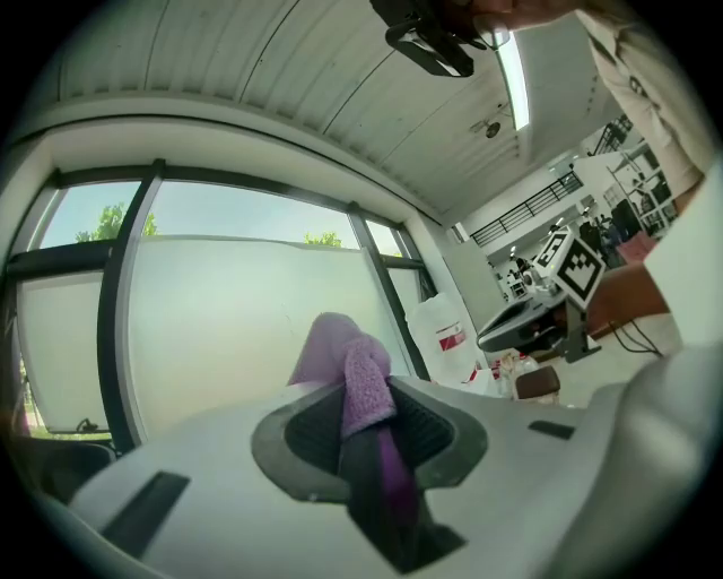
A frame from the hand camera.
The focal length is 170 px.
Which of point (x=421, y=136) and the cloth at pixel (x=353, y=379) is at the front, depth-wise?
the cloth at pixel (x=353, y=379)

